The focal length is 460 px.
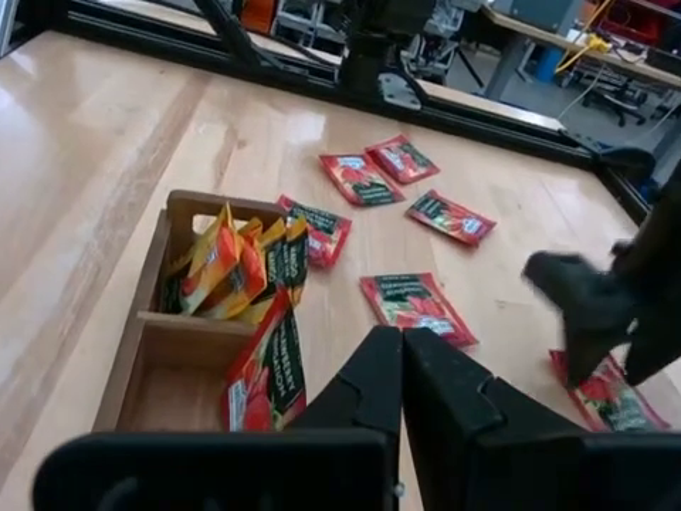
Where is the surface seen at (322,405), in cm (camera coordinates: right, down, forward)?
(-0.2, 2.1, 6.5)

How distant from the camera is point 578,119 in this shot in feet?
11.15

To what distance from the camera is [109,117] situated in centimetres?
42.3

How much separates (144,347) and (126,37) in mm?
451

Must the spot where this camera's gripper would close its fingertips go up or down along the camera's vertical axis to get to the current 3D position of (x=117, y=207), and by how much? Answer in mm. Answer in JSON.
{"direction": "up", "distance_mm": 53}

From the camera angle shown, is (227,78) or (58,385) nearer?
(58,385)

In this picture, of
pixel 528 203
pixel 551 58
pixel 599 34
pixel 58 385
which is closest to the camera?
pixel 58 385

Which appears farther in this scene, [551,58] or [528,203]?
[551,58]

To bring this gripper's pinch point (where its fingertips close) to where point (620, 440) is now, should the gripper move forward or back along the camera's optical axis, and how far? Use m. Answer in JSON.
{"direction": "back", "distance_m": 0.075}

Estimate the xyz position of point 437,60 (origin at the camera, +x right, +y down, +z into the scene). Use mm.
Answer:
(443, -888, 2067)

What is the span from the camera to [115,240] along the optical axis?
315 mm

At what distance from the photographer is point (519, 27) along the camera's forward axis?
75.94 inches

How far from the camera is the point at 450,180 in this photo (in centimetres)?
51.0

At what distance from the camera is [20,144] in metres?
0.36

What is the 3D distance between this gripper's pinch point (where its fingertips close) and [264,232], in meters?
0.18

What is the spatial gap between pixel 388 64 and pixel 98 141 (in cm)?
36.2

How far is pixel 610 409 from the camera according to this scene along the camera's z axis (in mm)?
318

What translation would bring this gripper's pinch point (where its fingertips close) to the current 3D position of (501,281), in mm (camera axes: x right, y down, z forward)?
(127, 4, 288)

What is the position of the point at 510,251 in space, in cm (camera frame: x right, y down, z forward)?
(16.3, -0.3, 43.5)

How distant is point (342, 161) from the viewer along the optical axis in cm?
46.5

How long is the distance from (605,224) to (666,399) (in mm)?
253

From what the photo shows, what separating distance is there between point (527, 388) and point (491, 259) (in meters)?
0.14

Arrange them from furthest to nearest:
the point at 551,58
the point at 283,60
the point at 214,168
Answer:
the point at 551,58, the point at 283,60, the point at 214,168

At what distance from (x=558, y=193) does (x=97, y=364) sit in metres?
0.53

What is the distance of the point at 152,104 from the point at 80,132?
88mm

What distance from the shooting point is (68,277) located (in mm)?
282
